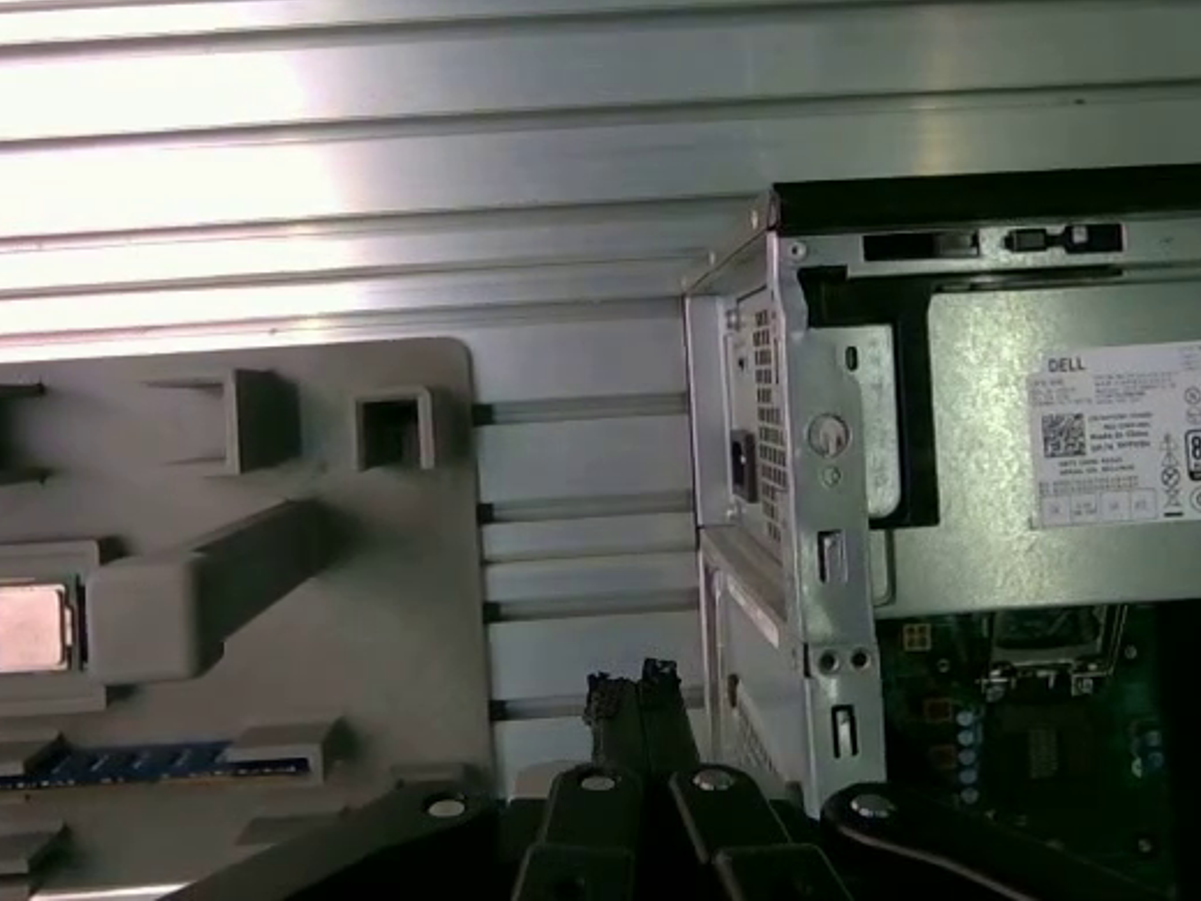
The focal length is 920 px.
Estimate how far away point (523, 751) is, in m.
0.366
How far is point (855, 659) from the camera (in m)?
0.199
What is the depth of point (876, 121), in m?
0.379
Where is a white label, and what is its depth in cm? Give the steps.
Location: (1172, 428)
Opposite edges: (1174, 345), (1184, 518)
Apparent span = sqrt((1184 - 1174)^2 + (518 - 345)^2) = 173 px
Real span ≈ 4.1 cm
Distance = focal length * real span / apparent span = 920 * 4.1 / 173 = 21.8 cm
